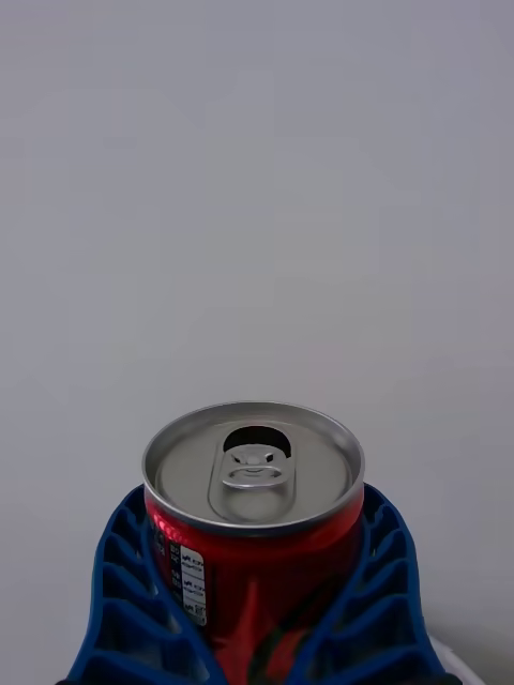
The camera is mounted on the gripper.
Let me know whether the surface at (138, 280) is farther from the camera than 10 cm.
yes
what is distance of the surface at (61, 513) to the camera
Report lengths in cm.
about 33.8 cm
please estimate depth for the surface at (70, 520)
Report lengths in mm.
about 338 mm
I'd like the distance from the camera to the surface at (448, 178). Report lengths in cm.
about 28.3 cm
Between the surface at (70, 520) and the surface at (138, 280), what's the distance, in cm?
about 20.2 cm
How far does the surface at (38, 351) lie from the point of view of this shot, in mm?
about 331 mm
